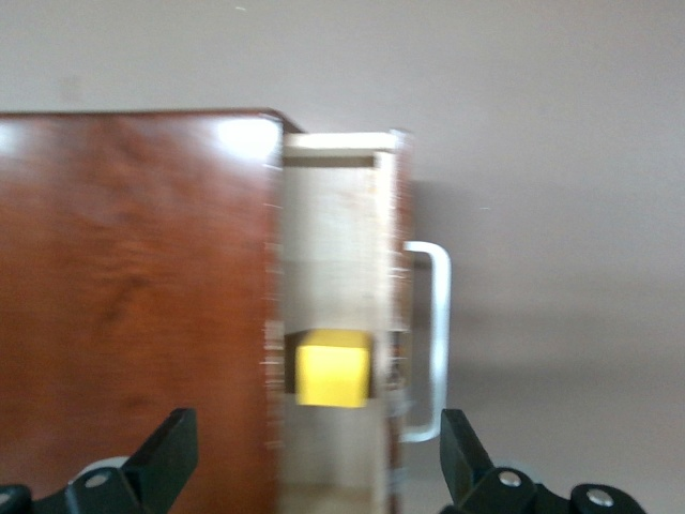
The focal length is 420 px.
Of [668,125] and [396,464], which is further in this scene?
[668,125]

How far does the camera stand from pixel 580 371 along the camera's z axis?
1.522 feet

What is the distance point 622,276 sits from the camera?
0.446m

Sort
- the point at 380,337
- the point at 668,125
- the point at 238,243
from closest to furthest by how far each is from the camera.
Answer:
the point at 238,243
the point at 380,337
the point at 668,125

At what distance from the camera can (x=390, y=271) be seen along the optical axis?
0.956ft

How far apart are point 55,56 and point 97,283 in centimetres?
36.7

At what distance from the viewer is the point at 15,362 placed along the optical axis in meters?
0.310

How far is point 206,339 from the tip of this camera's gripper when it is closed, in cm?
15.4

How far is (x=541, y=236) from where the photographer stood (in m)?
0.451

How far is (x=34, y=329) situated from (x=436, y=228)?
1.241 feet

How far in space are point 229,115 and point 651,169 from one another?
42.6cm

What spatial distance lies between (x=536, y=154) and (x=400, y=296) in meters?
0.259

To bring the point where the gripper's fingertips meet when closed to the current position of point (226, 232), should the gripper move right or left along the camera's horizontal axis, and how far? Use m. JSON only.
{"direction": "left", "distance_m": 0.070}

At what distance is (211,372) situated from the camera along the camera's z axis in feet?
0.960

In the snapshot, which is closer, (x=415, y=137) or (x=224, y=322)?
(x=224, y=322)

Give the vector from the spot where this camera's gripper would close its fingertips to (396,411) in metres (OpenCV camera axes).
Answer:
(0.048, 0.048, 0.139)

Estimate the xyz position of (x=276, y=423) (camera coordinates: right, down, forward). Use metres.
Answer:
(-0.049, 0.116, 0.295)

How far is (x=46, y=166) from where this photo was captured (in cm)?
28.8

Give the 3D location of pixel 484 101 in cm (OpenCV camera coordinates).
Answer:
(14.8, -17.2, 44.1)

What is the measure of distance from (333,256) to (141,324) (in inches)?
5.91

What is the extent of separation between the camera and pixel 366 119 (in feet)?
1.502

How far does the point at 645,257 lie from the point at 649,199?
0.061m

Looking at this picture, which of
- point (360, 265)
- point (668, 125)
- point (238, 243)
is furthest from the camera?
point (668, 125)

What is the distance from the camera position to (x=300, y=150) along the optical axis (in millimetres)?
298

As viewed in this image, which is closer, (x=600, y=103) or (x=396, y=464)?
(x=396, y=464)

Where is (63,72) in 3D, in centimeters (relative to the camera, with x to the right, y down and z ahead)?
(-33.7, -22.6, 49.2)

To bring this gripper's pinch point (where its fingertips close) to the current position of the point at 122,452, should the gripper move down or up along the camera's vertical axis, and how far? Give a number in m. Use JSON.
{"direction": "down", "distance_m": 0.081}
